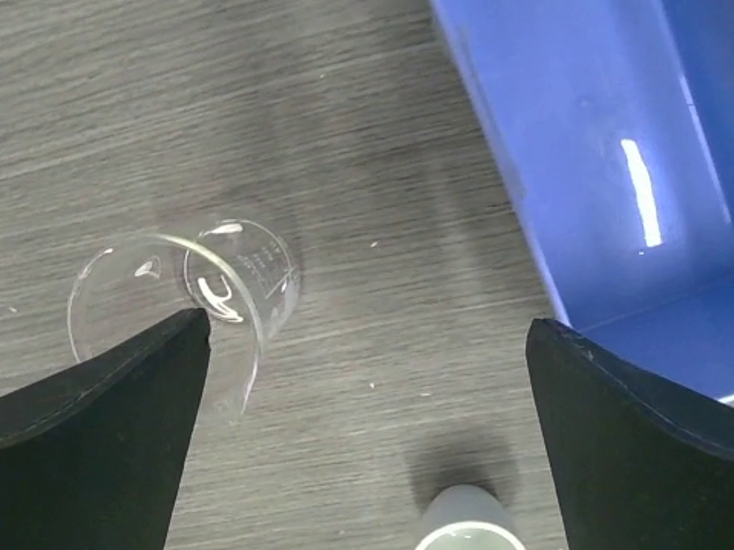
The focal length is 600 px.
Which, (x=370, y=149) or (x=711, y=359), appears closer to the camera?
(x=711, y=359)

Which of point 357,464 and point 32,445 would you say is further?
point 357,464

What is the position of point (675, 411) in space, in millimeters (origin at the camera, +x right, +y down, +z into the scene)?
(45, 20, 86)

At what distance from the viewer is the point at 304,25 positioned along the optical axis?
0.211m

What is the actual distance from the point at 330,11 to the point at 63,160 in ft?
0.387

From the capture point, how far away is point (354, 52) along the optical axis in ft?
0.695

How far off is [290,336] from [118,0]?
140mm

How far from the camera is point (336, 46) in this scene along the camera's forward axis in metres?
0.212

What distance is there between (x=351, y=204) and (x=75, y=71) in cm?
11.5

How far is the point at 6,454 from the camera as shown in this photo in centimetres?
7.0

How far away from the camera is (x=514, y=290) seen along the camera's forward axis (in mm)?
227

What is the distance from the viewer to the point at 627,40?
197 mm

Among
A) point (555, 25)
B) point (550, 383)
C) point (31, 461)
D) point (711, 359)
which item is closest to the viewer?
point (31, 461)

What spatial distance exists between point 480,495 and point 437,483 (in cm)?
2.0

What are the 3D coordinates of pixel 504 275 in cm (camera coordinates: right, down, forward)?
(5.2, 0.0, 22.6)

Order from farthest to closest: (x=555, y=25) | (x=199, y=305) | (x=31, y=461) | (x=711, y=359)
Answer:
1. (x=199, y=305)
2. (x=555, y=25)
3. (x=711, y=359)
4. (x=31, y=461)

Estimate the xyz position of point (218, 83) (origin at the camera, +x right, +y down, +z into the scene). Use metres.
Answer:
(-0.055, -0.071, 0.219)

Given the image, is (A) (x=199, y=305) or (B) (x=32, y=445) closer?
(B) (x=32, y=445)

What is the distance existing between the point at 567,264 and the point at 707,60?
8.0cm

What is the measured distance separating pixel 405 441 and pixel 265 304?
0.264 ft

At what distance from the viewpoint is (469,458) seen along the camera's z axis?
247 mm

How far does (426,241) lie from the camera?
0.741 feet

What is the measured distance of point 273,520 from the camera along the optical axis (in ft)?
0.866
